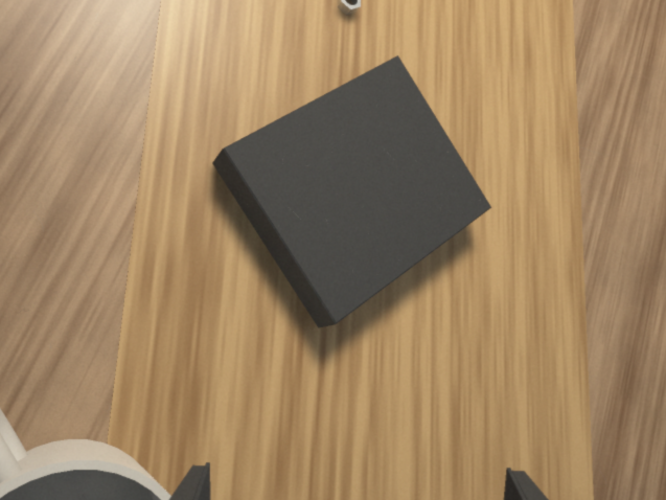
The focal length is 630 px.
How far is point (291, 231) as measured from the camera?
31.8cm

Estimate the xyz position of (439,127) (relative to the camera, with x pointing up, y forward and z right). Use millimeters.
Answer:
(71, 367, 62)

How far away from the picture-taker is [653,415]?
0.42 meters

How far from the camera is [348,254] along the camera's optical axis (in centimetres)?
32.8

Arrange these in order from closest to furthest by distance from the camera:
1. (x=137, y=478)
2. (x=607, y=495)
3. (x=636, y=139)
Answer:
(x=137, y=478) → (x=607, y=495) → (x=636, y=139)

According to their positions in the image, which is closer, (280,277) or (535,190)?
(280,277)

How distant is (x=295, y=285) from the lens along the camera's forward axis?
0.33m

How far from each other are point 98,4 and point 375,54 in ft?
0.53

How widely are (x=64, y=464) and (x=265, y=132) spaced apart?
0.597ft

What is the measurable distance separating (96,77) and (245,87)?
77 mm

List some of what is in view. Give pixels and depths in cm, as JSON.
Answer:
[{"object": "nut", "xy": [347, 6], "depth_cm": 37.9}, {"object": "box", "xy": [352, 189], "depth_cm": 33.6}]

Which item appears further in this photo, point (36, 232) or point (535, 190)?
point (535, 190)

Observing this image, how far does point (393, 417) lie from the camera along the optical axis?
348 millimetres

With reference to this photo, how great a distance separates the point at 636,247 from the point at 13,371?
1.308 ft

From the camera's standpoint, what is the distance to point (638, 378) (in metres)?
0.43

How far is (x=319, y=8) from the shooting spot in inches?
14.92

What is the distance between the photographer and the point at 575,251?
42.3 cm

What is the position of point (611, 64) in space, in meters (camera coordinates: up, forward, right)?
(0.139, 0.474, 0.209)
